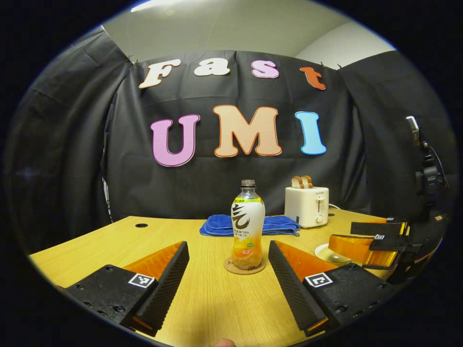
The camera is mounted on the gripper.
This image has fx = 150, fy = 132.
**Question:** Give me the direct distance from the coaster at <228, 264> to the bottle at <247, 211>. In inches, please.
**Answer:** approximately 5.9 in

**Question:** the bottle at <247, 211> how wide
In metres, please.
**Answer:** approximately 0.052 m

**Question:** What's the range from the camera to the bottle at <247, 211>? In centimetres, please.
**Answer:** approximately 24.5 cm

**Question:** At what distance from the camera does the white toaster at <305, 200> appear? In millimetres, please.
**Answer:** approximately 470 mm

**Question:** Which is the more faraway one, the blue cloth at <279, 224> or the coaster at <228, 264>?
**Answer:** the blue cloth

